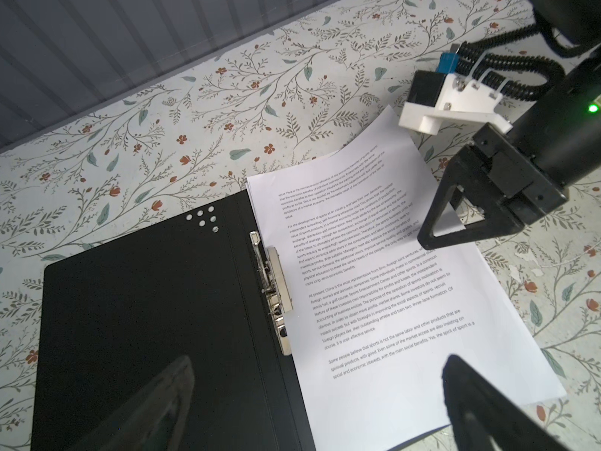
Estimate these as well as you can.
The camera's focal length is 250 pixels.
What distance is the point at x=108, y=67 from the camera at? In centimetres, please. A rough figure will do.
46 cm
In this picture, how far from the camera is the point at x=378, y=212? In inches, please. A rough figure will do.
12 in
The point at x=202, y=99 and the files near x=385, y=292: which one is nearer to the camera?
the files near x=385, y=292
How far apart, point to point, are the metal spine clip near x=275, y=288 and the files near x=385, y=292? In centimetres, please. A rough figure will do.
12 cm
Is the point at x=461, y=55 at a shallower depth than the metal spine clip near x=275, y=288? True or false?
true
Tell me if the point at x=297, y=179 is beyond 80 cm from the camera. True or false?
false
